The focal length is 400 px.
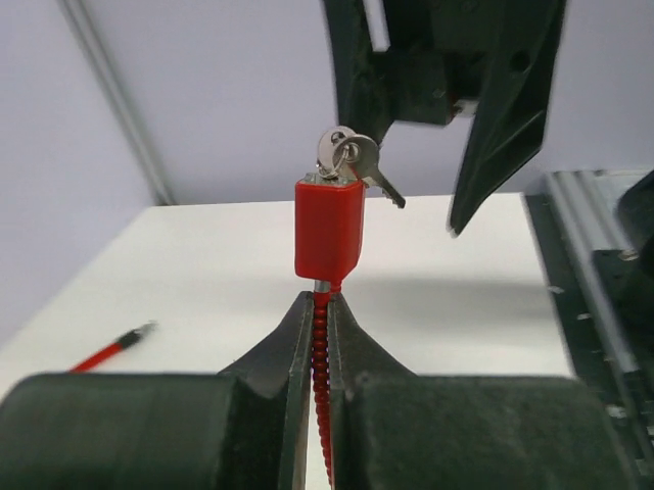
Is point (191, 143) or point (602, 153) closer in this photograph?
point (602, 153)

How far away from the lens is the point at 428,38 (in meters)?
0.22

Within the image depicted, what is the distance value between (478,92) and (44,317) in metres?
0.63

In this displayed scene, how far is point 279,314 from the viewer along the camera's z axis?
1.628 feet

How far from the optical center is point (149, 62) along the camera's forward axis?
2.219 feet

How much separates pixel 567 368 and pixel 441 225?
0.27 meters

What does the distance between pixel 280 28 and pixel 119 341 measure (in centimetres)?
50.3

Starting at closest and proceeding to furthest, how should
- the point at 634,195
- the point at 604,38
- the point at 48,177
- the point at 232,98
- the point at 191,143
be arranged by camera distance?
the point at 634,195, the point at 604,38, the point at 48,177, the point at 232,98, the point at 191,143

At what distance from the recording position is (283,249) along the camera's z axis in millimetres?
604

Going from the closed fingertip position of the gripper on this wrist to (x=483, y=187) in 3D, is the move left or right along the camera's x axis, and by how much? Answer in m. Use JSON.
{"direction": "right", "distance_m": 0.079}

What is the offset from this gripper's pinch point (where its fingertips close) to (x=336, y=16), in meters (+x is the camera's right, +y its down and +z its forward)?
(0.008, -0.140, 0.056)

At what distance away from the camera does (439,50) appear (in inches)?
8.20

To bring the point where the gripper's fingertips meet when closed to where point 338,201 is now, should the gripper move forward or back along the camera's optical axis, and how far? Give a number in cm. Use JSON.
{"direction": "back", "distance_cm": 3.3}

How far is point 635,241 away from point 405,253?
26.4cm

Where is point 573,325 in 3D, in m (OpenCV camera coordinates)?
(0.265, 0.081, 0.426)

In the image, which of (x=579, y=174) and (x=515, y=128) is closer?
(x=515, y=128)

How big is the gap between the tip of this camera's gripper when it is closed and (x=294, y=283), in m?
0.39

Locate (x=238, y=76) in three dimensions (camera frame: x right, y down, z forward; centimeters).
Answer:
(-15.2, -29.2, 66.1)

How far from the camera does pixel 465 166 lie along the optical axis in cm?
18.6

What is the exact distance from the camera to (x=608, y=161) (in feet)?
2.03

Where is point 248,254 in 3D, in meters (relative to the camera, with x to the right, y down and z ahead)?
(-0.123, 0.007, 0.610)

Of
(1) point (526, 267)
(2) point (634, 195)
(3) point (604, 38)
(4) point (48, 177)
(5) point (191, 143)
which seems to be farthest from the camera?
(5) point (191, 143)

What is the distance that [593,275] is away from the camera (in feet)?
1.50

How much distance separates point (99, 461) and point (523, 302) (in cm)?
47.8

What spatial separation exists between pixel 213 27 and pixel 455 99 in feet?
1.75

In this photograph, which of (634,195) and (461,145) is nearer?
(634,195)

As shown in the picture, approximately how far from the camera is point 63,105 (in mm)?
625
